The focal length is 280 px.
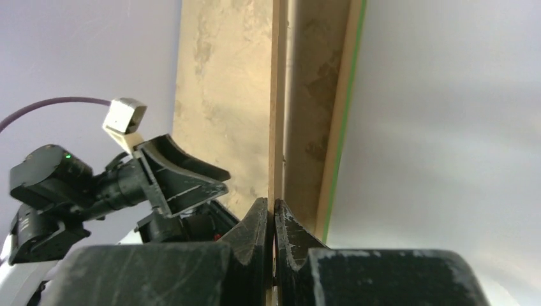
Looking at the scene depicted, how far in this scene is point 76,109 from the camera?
63.4 cm

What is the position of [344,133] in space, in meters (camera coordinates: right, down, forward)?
(0.083, -0.028, 0.334)

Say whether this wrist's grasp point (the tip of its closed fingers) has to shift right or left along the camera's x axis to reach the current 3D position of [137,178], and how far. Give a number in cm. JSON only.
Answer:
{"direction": "left", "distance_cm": 17.0}

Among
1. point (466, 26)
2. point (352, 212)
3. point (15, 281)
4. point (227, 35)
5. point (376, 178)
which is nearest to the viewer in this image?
point (466, 26)

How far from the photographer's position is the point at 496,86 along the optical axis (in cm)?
22.1

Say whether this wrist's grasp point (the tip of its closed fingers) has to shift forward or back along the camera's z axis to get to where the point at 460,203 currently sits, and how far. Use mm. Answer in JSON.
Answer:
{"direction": "forward", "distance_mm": 98}

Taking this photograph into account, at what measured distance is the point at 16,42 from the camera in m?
0.542

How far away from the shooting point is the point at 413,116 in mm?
274

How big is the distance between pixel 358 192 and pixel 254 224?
25.0 cm

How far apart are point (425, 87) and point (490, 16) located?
70mm

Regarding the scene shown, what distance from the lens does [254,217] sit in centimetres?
10.9

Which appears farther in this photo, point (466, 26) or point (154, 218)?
point (154, 218)

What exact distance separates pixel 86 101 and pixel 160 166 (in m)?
0.453

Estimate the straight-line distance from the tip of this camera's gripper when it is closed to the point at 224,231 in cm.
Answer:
45.3

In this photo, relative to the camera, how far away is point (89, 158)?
681 mm

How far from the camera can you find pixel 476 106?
23.3 cm

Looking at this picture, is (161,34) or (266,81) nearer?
(266,81)

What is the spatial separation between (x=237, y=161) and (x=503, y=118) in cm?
40.2

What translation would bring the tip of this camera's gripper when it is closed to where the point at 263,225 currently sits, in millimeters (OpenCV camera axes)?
(-2, -1, -48)

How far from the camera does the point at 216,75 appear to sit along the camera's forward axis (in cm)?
56.7

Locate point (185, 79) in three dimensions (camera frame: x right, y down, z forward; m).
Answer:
(-0.223, -0.193, 0.687)

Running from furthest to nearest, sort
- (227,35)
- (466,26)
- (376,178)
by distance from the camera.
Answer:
(227,35) > (376,178) > (466,26)

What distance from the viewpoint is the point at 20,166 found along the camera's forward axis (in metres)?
0.314

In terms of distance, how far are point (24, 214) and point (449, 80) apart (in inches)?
20.43

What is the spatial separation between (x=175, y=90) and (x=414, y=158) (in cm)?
66.3

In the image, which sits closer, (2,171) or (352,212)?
(352,212)

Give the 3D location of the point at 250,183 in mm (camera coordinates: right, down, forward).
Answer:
(-45, 48, 498)
